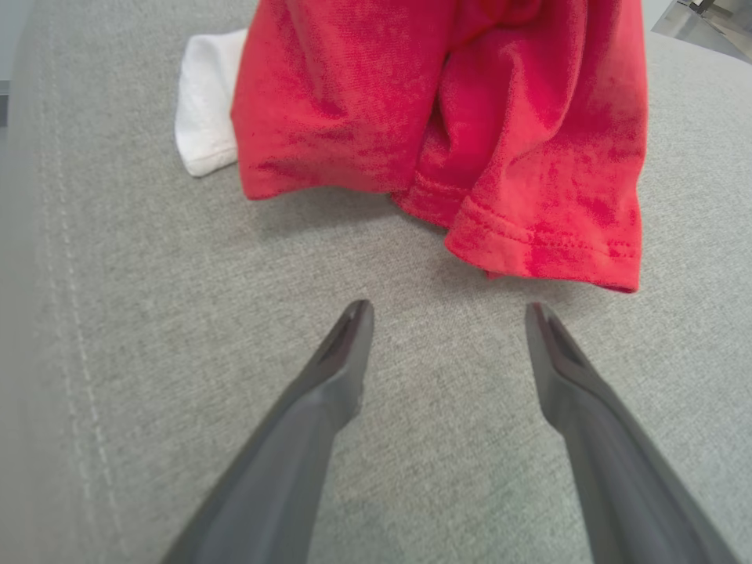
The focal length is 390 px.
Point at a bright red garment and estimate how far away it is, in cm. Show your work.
Pixel: (463, 106)
Edge pixels: (238, 145), (645, 145)
Apparent size = 645 - 238 = 407 px
Actual size ~ 13.0 cm
Distance from the camera = focal length * actual size / apparent size = 390 * 13.0 / 407 = 12.5 cm
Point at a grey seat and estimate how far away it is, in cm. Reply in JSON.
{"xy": [202, 280], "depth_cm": 12.5}
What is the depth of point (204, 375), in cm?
11.3
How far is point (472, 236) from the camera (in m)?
0.120
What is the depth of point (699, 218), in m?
0.223
